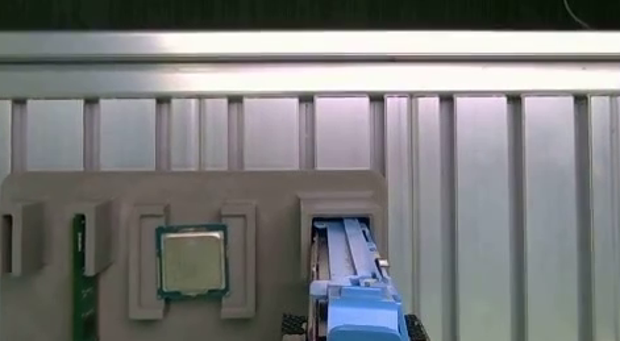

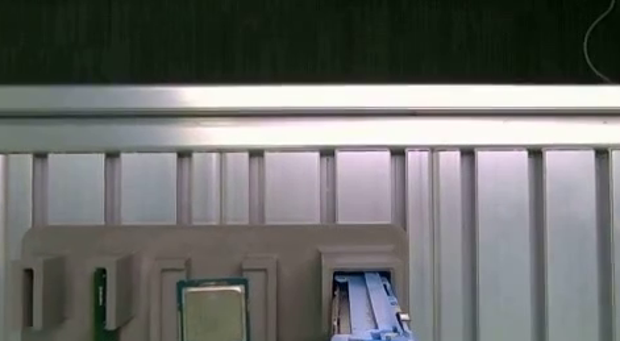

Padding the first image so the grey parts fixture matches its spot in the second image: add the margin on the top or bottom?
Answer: Top.
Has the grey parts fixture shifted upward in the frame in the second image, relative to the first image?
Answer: No.
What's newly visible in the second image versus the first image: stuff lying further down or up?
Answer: Up.
